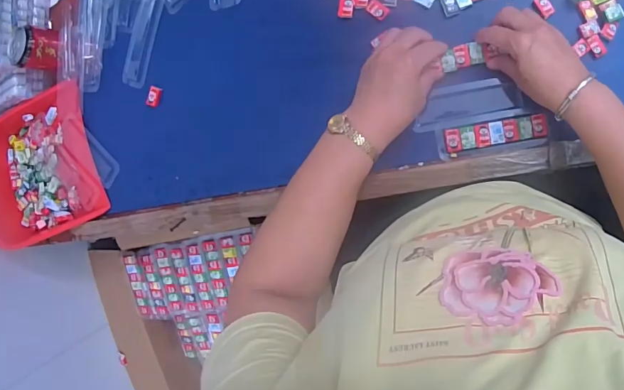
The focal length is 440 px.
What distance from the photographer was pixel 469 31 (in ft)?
1.524

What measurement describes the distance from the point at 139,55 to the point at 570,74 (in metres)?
0.561

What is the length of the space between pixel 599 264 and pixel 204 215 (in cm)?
46.5

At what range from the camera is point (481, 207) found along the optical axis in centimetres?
37.4

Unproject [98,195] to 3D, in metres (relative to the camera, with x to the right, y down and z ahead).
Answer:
(-0.346, 0.004, 0.643)

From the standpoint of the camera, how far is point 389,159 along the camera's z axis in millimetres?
525

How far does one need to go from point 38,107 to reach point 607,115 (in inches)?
32.15

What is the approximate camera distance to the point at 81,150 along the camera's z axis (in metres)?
0.638

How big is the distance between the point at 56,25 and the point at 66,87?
13.7cm

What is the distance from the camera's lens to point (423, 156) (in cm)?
50.7

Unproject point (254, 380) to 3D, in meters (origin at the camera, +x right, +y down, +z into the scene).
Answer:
(-0.043, 0.120, 0.270)

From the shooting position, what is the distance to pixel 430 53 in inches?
17.21

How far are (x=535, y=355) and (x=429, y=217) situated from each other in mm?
209

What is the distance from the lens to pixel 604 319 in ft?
0.655

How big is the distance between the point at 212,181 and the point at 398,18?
1.045 ft

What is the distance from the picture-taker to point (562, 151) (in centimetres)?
43.6

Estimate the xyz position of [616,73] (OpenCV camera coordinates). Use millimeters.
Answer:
(354, -146, 414)

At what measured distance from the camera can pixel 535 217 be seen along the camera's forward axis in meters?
0.332
